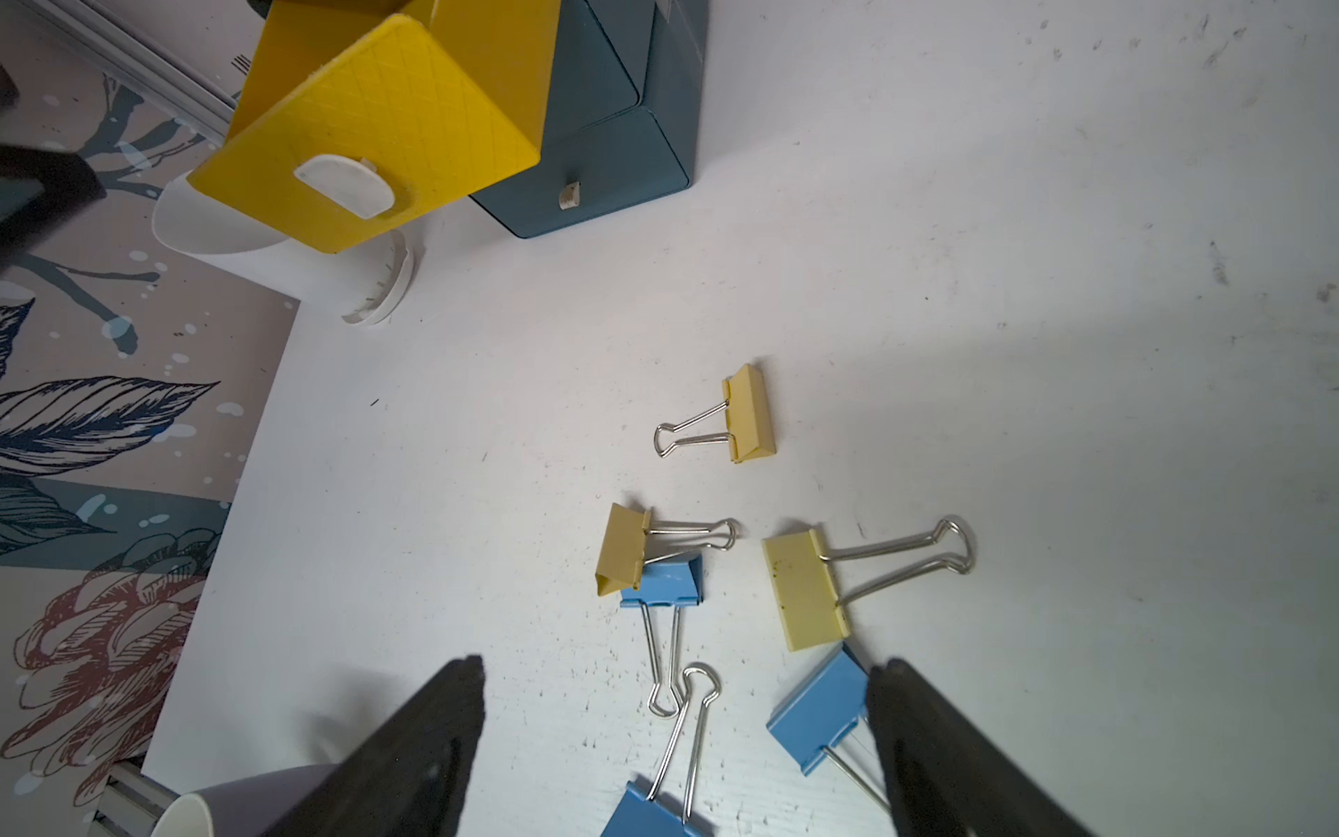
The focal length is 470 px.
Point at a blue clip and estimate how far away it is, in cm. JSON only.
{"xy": [820, 713], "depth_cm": 21.8}
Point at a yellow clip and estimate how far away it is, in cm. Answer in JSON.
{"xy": [750, 437], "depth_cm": 27.7}
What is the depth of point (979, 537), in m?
0.223
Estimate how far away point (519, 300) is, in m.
0.437
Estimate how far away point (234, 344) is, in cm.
63.7
